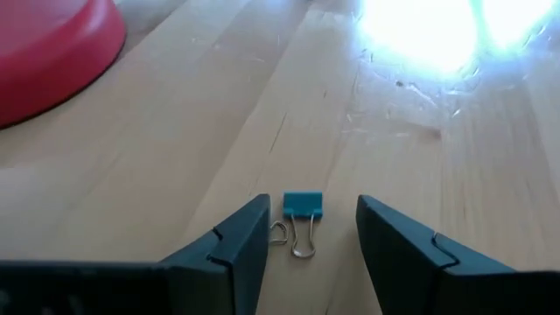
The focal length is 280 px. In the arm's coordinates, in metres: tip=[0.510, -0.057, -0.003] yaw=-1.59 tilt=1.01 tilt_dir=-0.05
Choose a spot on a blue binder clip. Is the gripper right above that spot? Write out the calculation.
Blue binder clip: pixel (302, 201)
Spot straight below the gripper: (308, 209)
Error right in the picture ≈ -0.003 m
Error up in the picture ≈ 0.002 m
Picture right, in the arm's axes = (cos(yaw), sin(yaw)) = (cos(-1.59), sin(-1.59)) = (-0.019, -1.000)
Picture up, in the arm's axes = (-sin(yaw), cos(yaw)) = (1.000, -0.019)
Move = error right * picture right + error up * picture up = -0.003 * (-0.019, -1.000) + 0.002 * (1.000, -0.019) = (0.002, 0.003) m
Goal = tip + move = (0.510, -0.057) + (0.002, 0.003) = (0.512, -0.054) m
Distance to move = sqrt(0.002^2 + 0.003^2) = 0.004 m
Lined up (within 0.02 m)? 0.004 < 0.02, so yes
